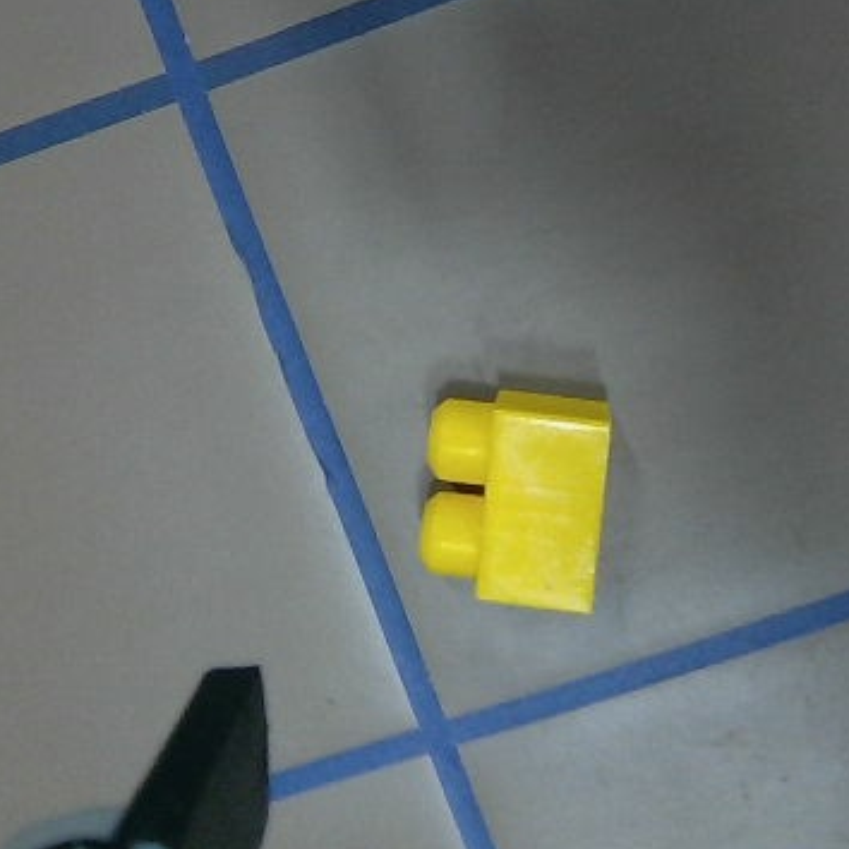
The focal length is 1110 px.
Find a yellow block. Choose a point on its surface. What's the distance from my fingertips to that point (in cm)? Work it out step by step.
Where the fingertips would meet: pixel (610, 685), depth ≈ 16.0 cm
Yellow block: pixel (521, 533), depth ≈ 34.7 cm
Forward = object depth - fingertip depth = 34.7 - 16.0 = 18.7 cm
Right of the fingertips ≈ -1.4 cm
Down from the fingertips ≈ 2.1 cm
Straight-line distance = sqrt(forward^2 + right^2 + down^2) = sqrt(18.7^2 + (-1.4)^2 + 2.1^2) = 18.9 cm
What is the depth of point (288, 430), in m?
0.36
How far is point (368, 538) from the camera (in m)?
0.36
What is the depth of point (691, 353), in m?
0.35
